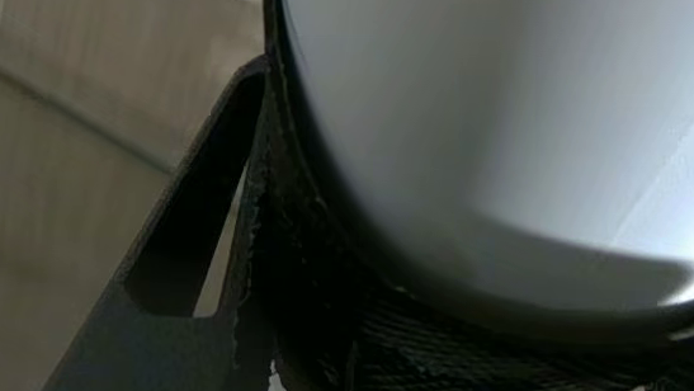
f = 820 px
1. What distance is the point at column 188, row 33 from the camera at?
Maybe 65.0 cm.
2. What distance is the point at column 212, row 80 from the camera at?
Maybe 66.5 cm.
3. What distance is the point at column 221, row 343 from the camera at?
Maybe 7.8 cm.
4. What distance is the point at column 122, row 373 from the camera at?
Maybe 7.4 cm.
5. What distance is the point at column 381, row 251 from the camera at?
Maybe 7.3 cm.
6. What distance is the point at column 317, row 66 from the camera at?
Maybe 6.6 cm.
